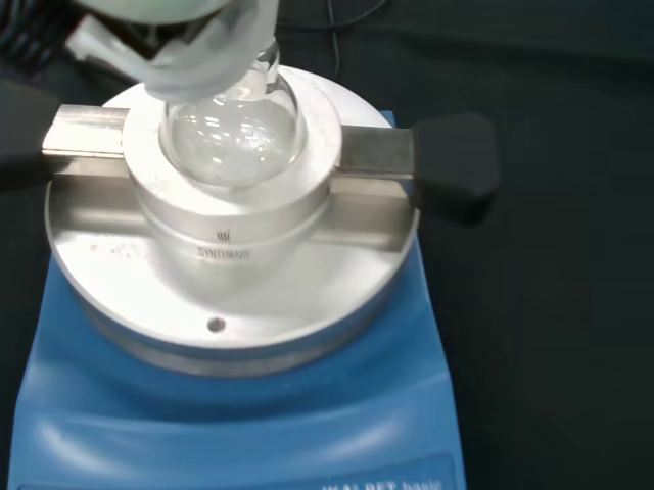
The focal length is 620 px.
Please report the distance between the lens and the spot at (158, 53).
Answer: The camera sees the spot at (158, 53) at a depth of 6.0 inches.
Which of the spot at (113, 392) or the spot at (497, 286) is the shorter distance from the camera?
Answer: Between the spot at (113, 392) and the spot at (497, 286), the lens is nearest to the spot at (113, 392).
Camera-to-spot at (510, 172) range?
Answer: The photo places the spot at (510, 172) at a depth of 15.0 inches.
